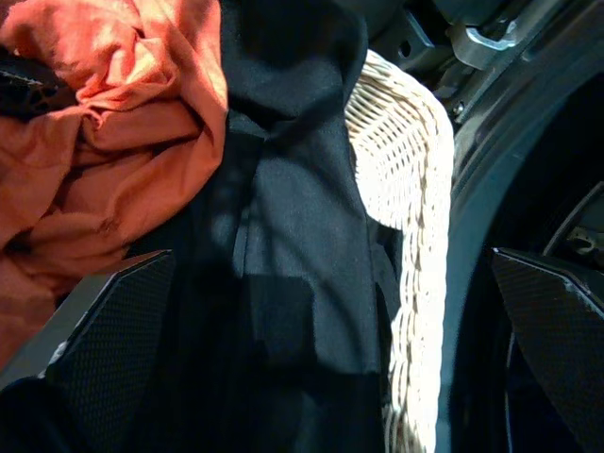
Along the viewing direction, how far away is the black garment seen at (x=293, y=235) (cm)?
The depth is 17.9 cm.
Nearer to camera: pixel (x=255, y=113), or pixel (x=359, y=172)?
Pixel (x=255, y=113), it seems.
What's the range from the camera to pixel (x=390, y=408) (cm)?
That's 19.6 cm.
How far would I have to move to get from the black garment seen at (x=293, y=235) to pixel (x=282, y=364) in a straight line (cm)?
Around 6.0 cm, point to point.
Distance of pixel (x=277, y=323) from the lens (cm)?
Roughly 17.1 cm from the viewpoint.
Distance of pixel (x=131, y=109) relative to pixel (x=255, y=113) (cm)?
Approximately 6.4 cm.
